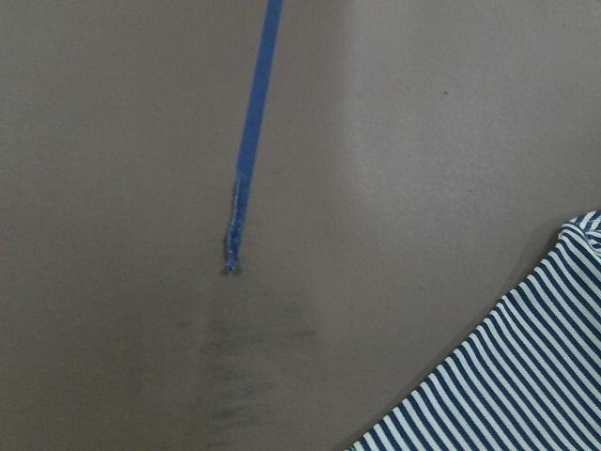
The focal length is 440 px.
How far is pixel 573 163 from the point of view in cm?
28.0

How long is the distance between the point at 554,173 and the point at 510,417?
15.3cm

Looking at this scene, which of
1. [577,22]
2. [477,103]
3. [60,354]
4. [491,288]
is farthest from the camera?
[577,22]

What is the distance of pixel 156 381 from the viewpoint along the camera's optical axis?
206 millimetres

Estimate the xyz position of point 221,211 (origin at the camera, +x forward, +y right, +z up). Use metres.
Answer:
(0.239, -0.044, 0.009)

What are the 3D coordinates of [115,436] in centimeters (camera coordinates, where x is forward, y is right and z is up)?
(19.5, -8.3, -9.3)

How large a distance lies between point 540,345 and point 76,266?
24.5cm

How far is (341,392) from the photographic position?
0.704 ft

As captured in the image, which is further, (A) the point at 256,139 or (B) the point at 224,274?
(A) the point at 256,139

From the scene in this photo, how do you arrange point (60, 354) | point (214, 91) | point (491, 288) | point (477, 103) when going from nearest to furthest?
point (60, 354) < point (491, 288) < point (214, 91) < point (477, 103)

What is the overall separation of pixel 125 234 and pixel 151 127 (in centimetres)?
6.6

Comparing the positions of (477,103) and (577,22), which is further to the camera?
(577,22)

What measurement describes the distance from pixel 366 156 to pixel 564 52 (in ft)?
0.59

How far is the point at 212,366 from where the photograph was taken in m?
0.21

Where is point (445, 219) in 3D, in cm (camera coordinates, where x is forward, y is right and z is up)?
(25.5, 8.4, 0.5)

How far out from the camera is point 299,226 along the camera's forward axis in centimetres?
24.2

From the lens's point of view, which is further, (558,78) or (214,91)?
(558,78)

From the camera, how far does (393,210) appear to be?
25.2 cm

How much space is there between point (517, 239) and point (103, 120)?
0.25 meters

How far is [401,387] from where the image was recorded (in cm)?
21.9

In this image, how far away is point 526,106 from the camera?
0.29 meters

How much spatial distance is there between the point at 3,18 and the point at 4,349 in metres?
0.20

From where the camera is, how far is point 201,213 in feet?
0.78
